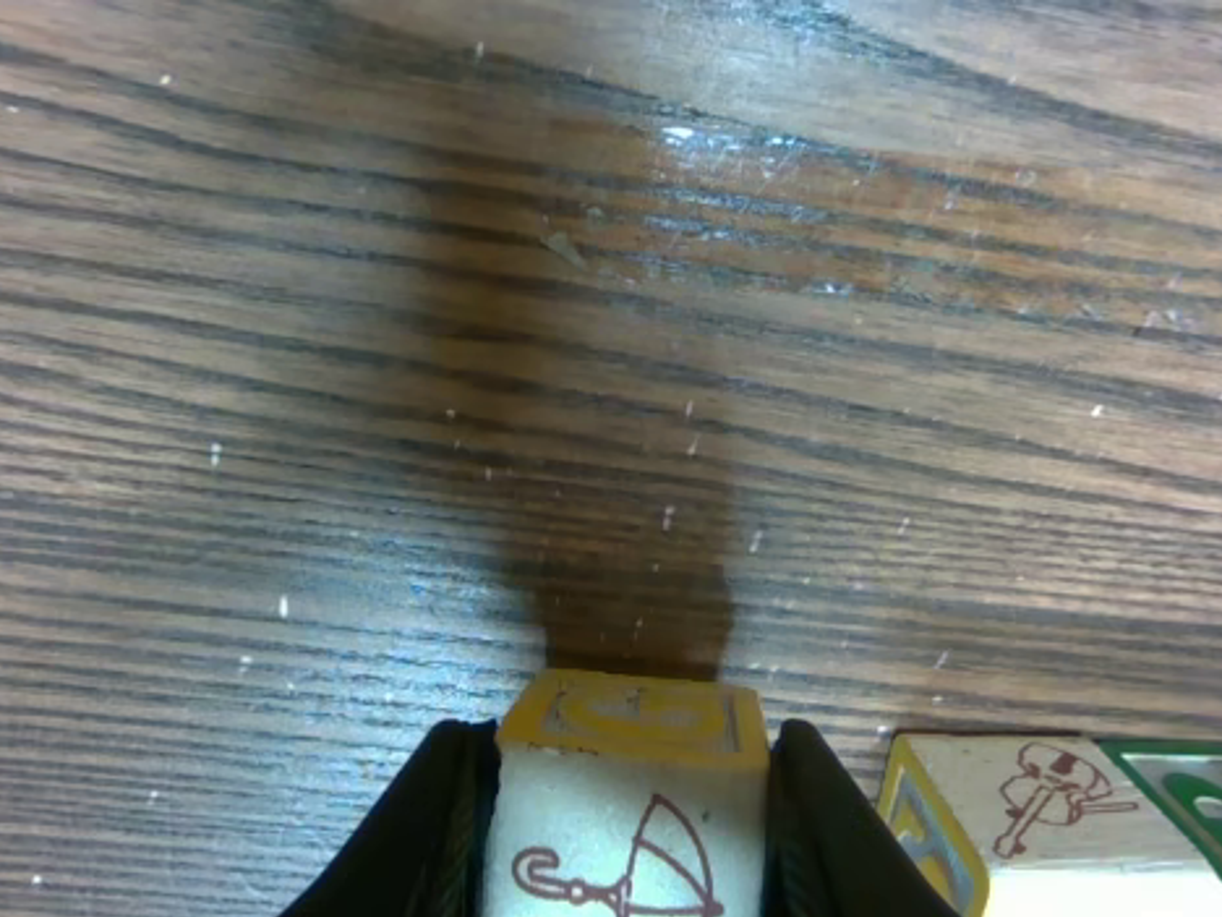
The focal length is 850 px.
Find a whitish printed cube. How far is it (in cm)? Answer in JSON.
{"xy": [630, 811], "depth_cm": 8.3}
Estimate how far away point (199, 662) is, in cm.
11.8
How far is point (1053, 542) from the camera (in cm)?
12.0
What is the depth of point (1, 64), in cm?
9.2
